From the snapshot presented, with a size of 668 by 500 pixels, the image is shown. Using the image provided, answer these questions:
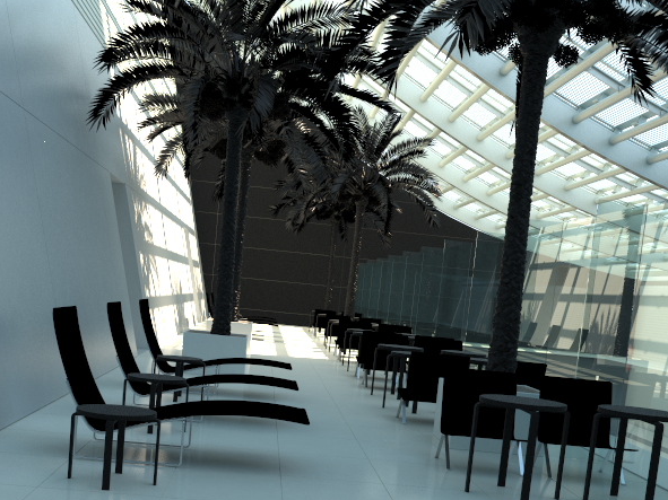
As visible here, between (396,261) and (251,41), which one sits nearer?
(251,41)

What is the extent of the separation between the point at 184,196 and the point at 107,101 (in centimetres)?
2087

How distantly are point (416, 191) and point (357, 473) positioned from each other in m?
22.1

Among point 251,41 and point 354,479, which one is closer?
point 354,479

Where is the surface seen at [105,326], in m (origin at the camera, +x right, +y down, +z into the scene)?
(-3.44, 1.15, 14.82)

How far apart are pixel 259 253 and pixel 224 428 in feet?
102

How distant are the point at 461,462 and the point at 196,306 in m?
27.1

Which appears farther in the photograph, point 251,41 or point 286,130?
point 286,130

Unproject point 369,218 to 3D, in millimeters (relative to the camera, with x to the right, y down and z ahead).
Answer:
(1296, -1108, 37367)

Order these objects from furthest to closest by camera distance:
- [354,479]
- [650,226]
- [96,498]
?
[650,226]
[354,479]
[96,498]

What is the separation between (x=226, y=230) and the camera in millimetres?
16077

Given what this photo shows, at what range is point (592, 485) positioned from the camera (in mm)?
8512

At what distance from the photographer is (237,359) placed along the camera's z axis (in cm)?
1337

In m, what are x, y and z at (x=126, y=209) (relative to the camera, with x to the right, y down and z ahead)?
(-4.10, -0.77, 19.82)

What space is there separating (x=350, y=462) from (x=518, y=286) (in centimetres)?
305

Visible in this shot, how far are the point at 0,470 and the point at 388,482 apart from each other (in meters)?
2.97

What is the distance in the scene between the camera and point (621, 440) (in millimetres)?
8129

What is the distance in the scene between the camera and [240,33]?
1571 cm

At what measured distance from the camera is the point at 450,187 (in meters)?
37.1

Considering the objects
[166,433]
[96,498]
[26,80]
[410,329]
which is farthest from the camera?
[410,329]

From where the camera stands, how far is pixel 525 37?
1066 centimetres

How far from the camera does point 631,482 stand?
8900 mm

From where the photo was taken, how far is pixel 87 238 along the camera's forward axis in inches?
570
